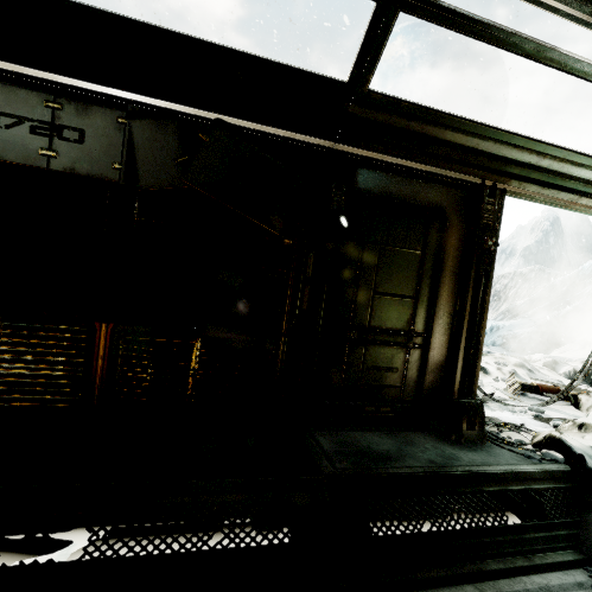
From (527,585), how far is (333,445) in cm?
165

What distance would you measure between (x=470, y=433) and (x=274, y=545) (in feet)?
7.91

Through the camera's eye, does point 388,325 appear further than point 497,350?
No

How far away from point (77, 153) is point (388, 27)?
264cm

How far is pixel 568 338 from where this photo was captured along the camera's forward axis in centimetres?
1725

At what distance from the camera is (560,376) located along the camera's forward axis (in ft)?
32.5

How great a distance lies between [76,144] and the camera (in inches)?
120

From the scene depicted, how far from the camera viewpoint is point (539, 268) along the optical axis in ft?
86.1

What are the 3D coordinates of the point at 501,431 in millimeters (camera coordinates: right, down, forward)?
(2354, 1542, 4331)

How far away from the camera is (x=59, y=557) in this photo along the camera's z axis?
358 cm

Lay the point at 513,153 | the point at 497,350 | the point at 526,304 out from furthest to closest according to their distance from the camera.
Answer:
1. the point at 526,304
2. the point at 497,350
3. the point at 513,153

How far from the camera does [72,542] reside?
340 centimetres

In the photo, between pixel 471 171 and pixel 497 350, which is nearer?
pixel 471 171

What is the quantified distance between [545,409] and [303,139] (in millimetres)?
5132

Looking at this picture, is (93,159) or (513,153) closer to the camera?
(93,159)

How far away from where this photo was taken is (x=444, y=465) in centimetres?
336

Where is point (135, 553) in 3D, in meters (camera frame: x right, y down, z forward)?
(-0.97, 1.56, 2.36)

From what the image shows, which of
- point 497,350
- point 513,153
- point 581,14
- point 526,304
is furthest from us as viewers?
point 526,304

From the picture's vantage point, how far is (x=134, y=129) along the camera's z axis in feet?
10.3

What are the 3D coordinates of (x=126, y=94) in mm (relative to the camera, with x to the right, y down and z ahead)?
(-1370, -1638, 3069)

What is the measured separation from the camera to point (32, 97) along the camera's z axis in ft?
9.67

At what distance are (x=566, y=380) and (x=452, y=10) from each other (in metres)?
9.97

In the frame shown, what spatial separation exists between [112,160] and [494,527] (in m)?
4.32
